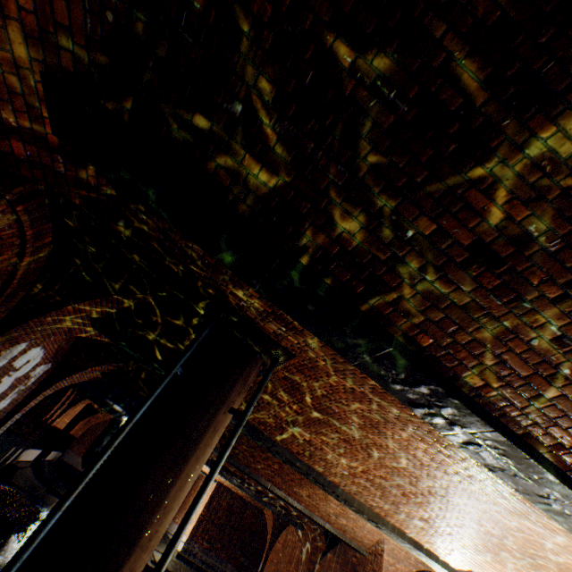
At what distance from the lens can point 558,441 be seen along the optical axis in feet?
8.66

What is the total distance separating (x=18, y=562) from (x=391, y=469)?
547 cm

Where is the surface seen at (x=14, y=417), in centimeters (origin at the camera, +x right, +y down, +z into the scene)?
(-805, 391, 848)

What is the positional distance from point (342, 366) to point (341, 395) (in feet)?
3.60

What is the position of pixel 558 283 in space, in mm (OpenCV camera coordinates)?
(1839, -15, 1933)

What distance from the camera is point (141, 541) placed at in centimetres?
278

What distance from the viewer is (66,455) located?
22906 mm

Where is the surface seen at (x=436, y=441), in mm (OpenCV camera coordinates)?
(1975, 2033, 3750)

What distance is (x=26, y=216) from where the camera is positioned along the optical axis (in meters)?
4.18

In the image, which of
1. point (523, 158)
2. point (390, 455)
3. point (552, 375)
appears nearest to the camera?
point (523, 158)

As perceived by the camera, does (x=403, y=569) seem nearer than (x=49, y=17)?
No

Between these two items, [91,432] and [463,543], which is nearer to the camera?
[463,543]

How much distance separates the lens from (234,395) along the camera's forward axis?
383 centimetres

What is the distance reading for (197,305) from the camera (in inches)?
181

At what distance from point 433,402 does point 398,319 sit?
98 cm

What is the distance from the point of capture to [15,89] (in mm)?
2242

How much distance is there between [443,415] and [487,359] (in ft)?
2.53

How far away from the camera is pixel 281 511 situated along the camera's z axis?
14.8 m

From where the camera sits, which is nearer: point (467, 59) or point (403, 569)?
point (467, 59)

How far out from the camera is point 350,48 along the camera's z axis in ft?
5.32

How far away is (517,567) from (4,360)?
471 inches

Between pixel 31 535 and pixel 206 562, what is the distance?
1957cm

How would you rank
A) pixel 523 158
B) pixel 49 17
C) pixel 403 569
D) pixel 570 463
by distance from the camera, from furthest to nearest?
pixel 403 569 > pixel 570 463 > pixel 49 17 > pixel 523 158
